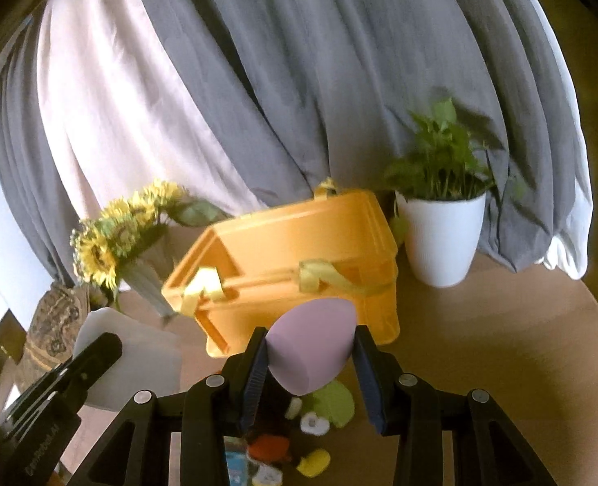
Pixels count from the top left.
Pick the farther one: the surface at [195, 326] or the surface at [443, 216].
surface at [195, 326]

Who's closer to the camera, the surface at [404, 219] or the surface at [174, 153]?
surface at [404, 219]

How far into the scene is the surface at [152, 131], counting from the camera (inches)? Leave out the unit.
16.1

Which of the surface at [220, 121] and the surface at [101, 345] is the camera farther from?
surface at [220, 121]

Please give distance of the surface at [152, 131] from the surface at [174, 153]. Answer in inches. Leave out the unit.
2.8

